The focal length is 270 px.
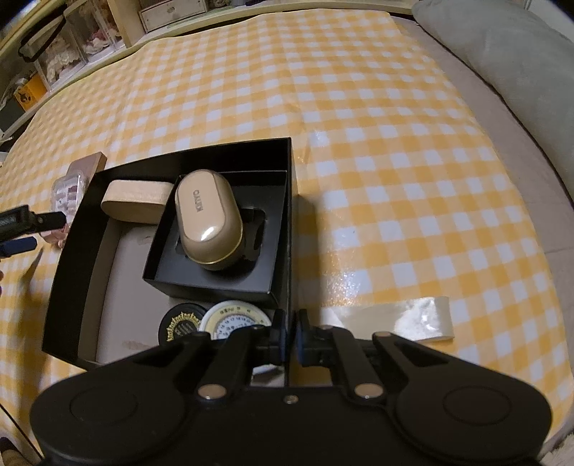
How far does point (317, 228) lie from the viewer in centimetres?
22.0

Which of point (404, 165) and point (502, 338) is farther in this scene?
point (404, 165)

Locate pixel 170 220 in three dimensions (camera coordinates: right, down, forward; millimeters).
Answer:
(-100, -22, 203)

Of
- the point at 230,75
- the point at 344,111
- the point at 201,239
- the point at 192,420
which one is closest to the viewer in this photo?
the point at 192,420

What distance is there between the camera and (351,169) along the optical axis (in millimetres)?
242

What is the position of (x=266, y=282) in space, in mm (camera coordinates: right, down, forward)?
(-17, 23, 173)

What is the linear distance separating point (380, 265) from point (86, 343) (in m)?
0.27

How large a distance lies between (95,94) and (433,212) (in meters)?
0.62

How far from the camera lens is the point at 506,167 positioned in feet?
0.77

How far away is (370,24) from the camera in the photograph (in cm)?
35.3

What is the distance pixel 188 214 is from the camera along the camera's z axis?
6.29 inches

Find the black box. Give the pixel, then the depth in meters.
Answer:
(71,272), 0.170 meters

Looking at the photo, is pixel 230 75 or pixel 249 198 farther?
pixel 230 75

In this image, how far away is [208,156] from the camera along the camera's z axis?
0.19 meters

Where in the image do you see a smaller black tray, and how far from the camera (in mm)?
(215, 283), 178 mm

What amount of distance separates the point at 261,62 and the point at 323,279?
33.2 cm

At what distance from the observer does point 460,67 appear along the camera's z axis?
1.050 ft

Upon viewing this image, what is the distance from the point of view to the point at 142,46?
402 millimetres

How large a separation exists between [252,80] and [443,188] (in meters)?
0.28
